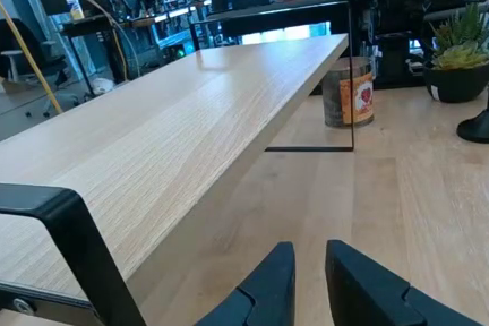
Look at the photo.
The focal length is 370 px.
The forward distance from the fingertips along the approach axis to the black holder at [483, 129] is 36 centimetres.
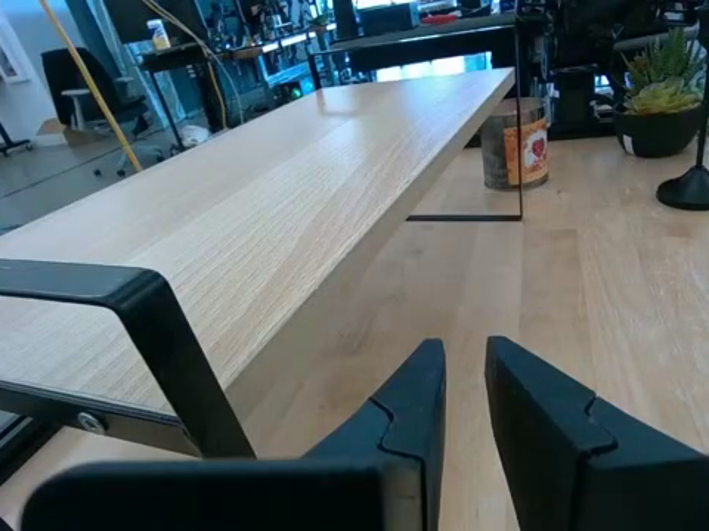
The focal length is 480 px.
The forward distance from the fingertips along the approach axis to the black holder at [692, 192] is 36 centimetres.
